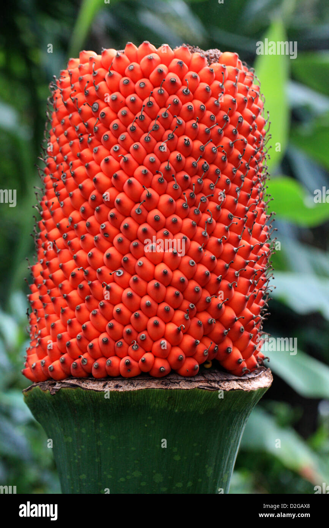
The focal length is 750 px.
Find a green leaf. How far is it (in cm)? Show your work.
Position in the image: (275, 92)
Edges: (273, 22), (277, 163)
Span in pixels = sqrt((277 - 273)^2 + (163 - 22)^2) = 141 px
Physical span: about 26.2 cm
Distance from the camera = focal length * physical span / span in pixels = 750 * 26.2 / 141 = 139.4 cm
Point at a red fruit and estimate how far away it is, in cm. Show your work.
Position in the image: (152, 217)
Edges: (131, 376), (176, 48)
Span in pixels = sqrt((176 - 131)^2 + (376 - 48)^2) = 331 px
Physical span: about 30.1 cm
Distance from the camera = focal length * physical span / span in pixels = 750 * 30.1 / 331 = 68.2 cm
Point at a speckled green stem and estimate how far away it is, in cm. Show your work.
Position in the image: (147, 430)
Edges: (47, 435), (244, 426)
Span in pixels = sqrt((244 - 47)^2 + (435 - 426)^2) = 197 px
Physical span: about 17.7 cm
Distance from the camera = focal length * physical span / span in pixels = 750 * 17.7 / 197 = 67.4 cm
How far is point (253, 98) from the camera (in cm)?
72.7
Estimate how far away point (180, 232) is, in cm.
66.9
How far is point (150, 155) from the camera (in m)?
0.671
